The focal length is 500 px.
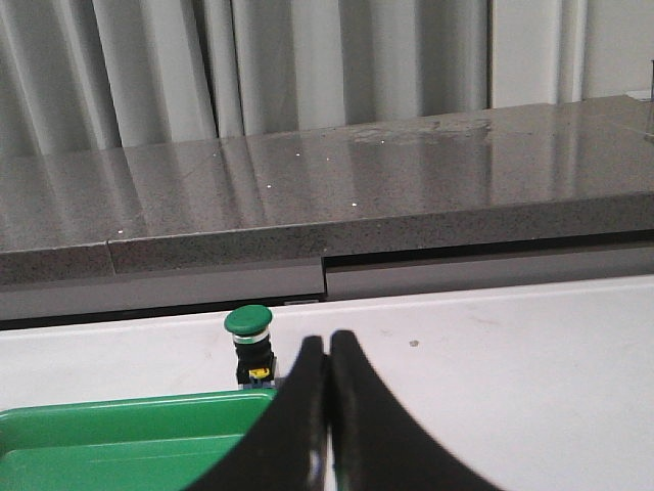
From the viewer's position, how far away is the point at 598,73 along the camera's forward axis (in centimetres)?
103.1

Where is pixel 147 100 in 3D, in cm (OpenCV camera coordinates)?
(-40.0, -30.2, 115.1)

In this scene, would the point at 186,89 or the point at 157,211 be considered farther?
the point at 186,89

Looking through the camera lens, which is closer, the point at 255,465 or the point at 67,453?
the point at 255,465

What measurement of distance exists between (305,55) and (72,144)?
1.935 feet

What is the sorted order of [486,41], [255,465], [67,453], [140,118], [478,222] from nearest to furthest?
[255,465], [67,453], [478,222], [486,41], [140,118]

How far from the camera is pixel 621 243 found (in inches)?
21.25

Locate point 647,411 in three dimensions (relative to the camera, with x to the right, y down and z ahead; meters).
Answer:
(0.233, 0.128, 0.365)

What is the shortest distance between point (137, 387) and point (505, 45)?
0.94 meters

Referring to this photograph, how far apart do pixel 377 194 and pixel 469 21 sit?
617mm

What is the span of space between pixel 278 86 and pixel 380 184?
22.92 inches

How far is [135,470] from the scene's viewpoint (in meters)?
0.37

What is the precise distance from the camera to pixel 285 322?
53.5 centimetres

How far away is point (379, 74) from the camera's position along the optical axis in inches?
44.48

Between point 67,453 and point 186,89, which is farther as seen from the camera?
point 186,89

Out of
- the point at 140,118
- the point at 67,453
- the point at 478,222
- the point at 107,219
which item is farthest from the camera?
the point at 140,118

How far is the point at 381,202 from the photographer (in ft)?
1.89

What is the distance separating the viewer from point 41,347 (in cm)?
54.4

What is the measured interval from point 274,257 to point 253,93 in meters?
0.66

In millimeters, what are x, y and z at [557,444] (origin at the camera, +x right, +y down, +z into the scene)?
(160, 144, 347)

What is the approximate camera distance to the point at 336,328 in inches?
20.22

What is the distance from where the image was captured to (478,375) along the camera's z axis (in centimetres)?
42.1

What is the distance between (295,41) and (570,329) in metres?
0.86
